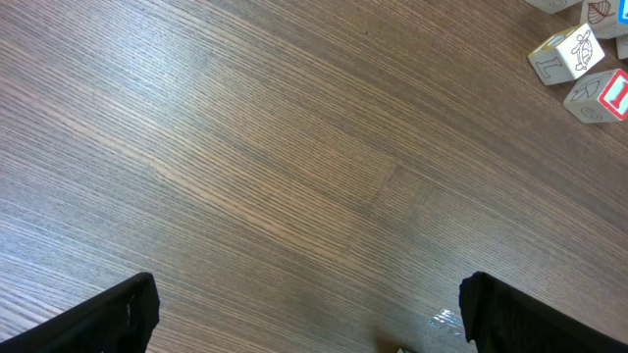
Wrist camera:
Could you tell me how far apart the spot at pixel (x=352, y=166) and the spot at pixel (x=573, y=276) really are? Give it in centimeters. It comes to 23.3 cm.
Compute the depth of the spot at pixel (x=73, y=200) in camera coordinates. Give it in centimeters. I'd say 22.9 cm.
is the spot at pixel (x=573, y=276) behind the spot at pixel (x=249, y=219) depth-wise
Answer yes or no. yes
